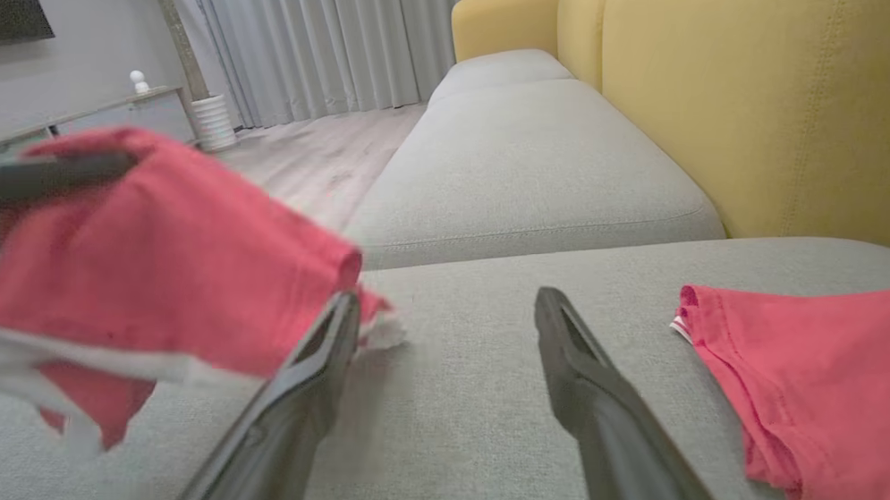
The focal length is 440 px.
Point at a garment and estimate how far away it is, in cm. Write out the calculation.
Position in the image: (165, 278)
Opposite edges: (85, 450), (240, 177)
Size in the image = sqrt((240 - 85)**2 + (450 - 177)**2) = 314 px
Physical size ~ 14.4 cm
Depth = focal length * physical size / size in the image = 440 * 14.4 / 314 = 20.2 cm
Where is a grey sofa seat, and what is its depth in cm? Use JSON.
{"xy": [446, 475], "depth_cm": 24.3}
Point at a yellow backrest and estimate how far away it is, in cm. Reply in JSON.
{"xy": [809, 61], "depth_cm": 44.5}
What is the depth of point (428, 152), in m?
0.893
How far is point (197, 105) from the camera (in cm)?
296.4
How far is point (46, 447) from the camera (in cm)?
31.2
